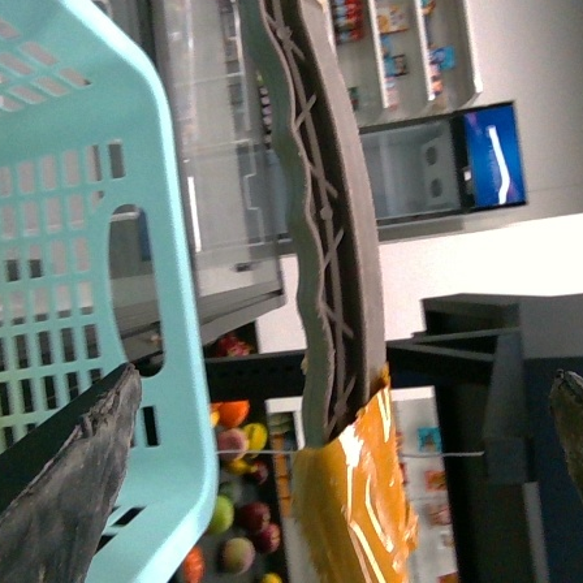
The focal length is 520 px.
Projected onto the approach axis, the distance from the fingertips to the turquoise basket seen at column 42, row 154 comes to twenty-five centimetres.
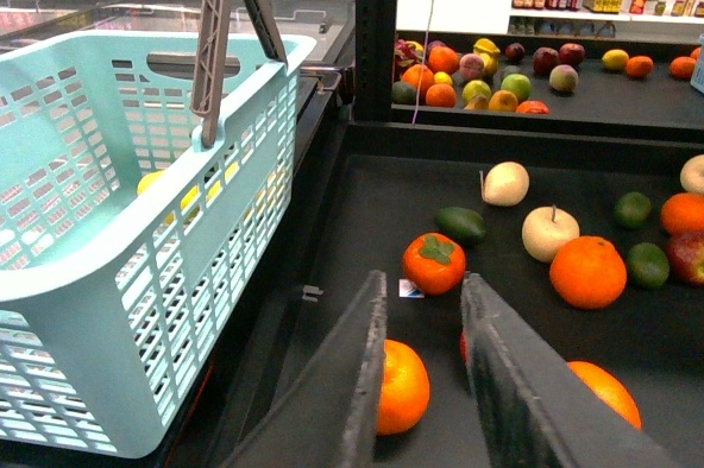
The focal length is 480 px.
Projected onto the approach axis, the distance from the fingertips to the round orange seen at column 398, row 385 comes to twenty-three centimetres.
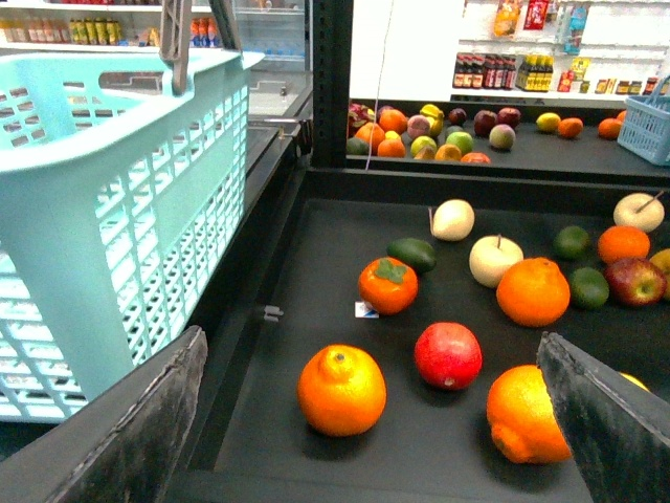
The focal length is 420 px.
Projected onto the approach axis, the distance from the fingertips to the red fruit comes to twenty-nine centimetres.
